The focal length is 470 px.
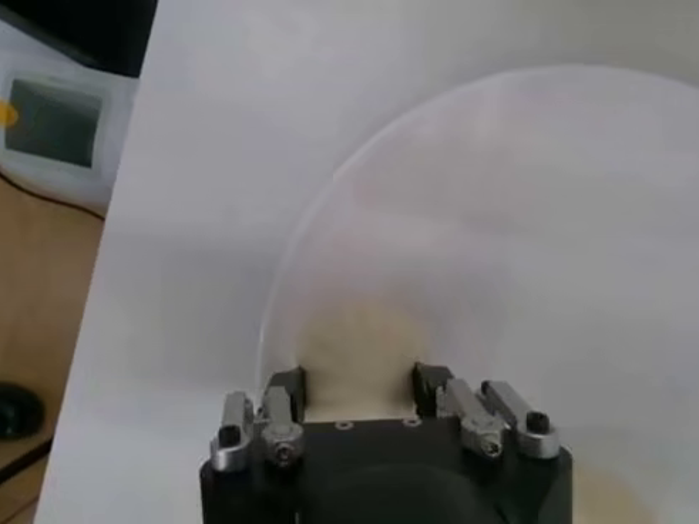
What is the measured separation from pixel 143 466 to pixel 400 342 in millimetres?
155

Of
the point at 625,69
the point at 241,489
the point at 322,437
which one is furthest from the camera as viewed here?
the point at 625,69

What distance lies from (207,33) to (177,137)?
0.205ft

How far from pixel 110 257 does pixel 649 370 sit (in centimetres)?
29.7

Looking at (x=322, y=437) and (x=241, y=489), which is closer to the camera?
(x=241, y=489)

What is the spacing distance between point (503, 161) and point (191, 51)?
18.3cm

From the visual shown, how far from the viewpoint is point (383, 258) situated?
244 mm

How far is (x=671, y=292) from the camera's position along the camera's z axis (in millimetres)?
249

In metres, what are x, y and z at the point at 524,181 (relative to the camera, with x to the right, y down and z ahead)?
(0.091, -0.042, 0.248)

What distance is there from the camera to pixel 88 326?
0.253 meters

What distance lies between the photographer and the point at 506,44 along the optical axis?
10.49 inches

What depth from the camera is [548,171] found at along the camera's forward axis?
24.8cm

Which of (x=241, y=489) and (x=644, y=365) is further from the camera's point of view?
(x=644, y=365)

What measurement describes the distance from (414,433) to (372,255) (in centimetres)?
10.5

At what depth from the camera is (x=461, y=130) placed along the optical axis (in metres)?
0.244

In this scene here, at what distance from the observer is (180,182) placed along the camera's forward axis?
0.259 metres

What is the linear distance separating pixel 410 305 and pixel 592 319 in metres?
0.097

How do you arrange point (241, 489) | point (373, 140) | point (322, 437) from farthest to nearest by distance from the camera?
point (373, 140) → point (322, 437) → point (241, 489)

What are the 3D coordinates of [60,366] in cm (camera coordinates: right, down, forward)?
(-62.8, 22.7, 98.9)

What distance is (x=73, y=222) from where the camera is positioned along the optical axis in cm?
99.8

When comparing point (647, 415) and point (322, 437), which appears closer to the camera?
point (322, 437)

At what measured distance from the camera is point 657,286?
9.82 inches

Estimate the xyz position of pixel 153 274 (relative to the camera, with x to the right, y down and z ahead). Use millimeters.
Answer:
(-108, 7, 255)
